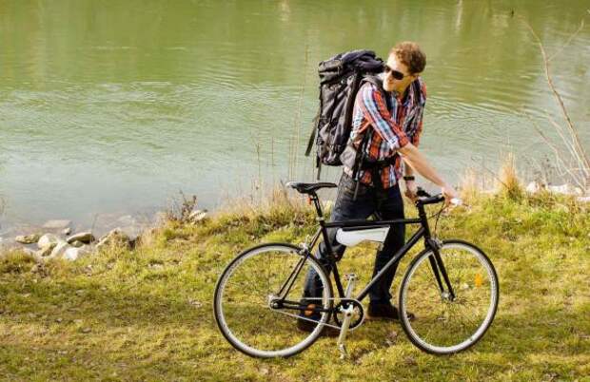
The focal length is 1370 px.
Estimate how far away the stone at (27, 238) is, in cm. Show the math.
Opposite edges: (14, 239), (40, 236)
Real span ≈ 25.9 cm
Span in the image = sqrt((40 - 14)^2 + (239 - 236)^2) = 26 px
Distance from the camera = focal length * real span / span in the image = 1370 * 25.9 / 26 = 1364.7 cm
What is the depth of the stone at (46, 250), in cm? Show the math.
Opposite edges: (37, 247), (57, 244)
Real span ≈ 18.7 cm
Span in the image = sqrt((57 - 37)^2 + (247 - 244)^2) = 20 px
Distance from the camera = focal length * real span / span in the image = 1370 * 18.7 / 20 = 1281.0 cm
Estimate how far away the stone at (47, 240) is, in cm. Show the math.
Opposite edges: (37, 245), (58, 238)
Real span ≈ 21.8 cm
Span in the image = sqrt((58 - 37)^2 + (245 - 238)^2) = 22 px
Distance from the camera = focal length * real span / span in the image = 1370 * 21.8 / 22 = 1357.5 cm
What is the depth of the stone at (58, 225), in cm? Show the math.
Opposite edges: (43, 225), (71, 224)
Real span ≈ 30.8 cm
Span in the image = sqrt((71 - 43)^2 + (225 - 224)^2) = 28 px
Distance from the camera = focal length * real span / span in the image = 1370 * 30.8 / 28 = 1507.0 cm
